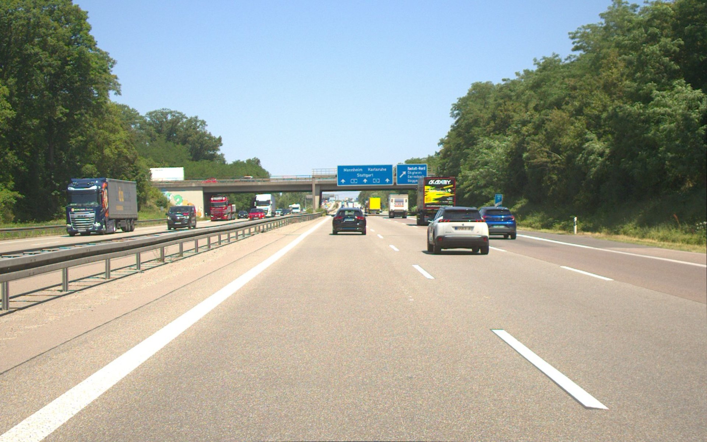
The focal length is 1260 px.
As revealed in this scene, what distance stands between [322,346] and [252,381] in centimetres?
284

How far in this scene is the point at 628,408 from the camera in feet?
31.5

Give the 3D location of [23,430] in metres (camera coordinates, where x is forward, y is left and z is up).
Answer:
(8.48, 2.20, -1.42)

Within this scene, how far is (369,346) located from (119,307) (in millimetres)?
6122

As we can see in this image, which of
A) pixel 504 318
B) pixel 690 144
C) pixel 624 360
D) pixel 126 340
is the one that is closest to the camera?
pixel 624 360

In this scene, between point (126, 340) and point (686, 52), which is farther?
point (686, 52)

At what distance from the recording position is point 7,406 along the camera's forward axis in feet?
31.2

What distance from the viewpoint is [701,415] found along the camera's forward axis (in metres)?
9.36

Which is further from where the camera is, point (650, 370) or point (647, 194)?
point (647, 194)

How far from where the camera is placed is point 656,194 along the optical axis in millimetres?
75103

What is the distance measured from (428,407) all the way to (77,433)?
2664 millimetres

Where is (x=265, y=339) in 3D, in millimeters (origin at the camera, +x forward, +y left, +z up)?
(14329, 969, -1383)

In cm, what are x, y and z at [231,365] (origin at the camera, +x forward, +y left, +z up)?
(1231, 117, -144)

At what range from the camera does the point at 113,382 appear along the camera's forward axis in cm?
1083

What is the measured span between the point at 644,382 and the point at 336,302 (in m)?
9.18

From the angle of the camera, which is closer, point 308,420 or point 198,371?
point 308,420

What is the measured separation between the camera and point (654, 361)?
496 inches

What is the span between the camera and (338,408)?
9.53 meters

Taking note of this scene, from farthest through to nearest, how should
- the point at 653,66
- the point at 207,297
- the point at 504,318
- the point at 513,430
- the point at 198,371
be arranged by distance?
the point at 653,66 → the point at 207,297 → the point at 504,318 → the point at 198,371 → the point at 513,430

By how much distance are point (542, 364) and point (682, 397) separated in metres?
2.21

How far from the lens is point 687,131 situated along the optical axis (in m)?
67.9

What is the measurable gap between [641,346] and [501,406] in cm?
479

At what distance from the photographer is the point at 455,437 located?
834cm
